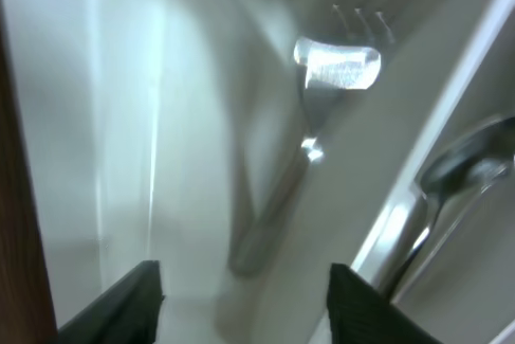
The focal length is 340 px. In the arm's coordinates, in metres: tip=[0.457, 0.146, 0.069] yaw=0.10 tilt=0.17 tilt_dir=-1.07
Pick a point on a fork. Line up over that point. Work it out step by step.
Fork: pixel (302, 164)
Going straight down, the gripper lands at: (231, 143)
Offset right in the image ~ 0.033 m
Offset up in the image ~ -0.012 m
Image right, in the arm's axes = (cos(yaw), sin(yaw)) = (cos(0.10), sin(0.10)) = (0.995, 0.100)
Image up, in the arm's axes = (-sin(yaw), cos(yaw)) = (-0.100, 0.995)
Move = offset right * image right + offset up * image up = 0.033 * (0.995, 0.100) + (-0.012) * (-0.100, 0.995) = (0.034, -0.009) m
New position = tip + move = (0.457, 0.146) + (0.034, -0.009) = (0.491, 0.137) m
Distance to move = sqrt(0.034**2 + (-0.009)**2) = 0.035 m
Already lined up (within 0.02 m)? 0.035 >= 0.02, so no
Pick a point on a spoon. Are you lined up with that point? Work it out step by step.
Spoon: pixel (482, 159)
Going straight down, the gripper lands at: (231, 143)
Offset right in the image ~ 0.112 m
Offset up in the image ~ -0.006 m
Image right, in the arm's axes = (cos(yaw), sin(yaw)) = (cos(0.10), sin(0.10)) = (0.995, 0.100)
Image up, in the arm's axes = (-sin(yaw), cos(yaw)) = (-0.100, 0.995)
Move = offset right * image right + offset up * image up = 0.112 * (0.995, 0.100) + (-0.006) * (-0.100, 0.995) = (0.112, 0.005) m
New position = tip + move = (0.457, 0.146) + (0.112, 0.005) = (0.569, 0.151) m
Distance to move = sqrt(0.112**2 + 0.005**2) = 0.112 m
Lined up (within 0.02 m)? 0.112 >= 0.02, so no
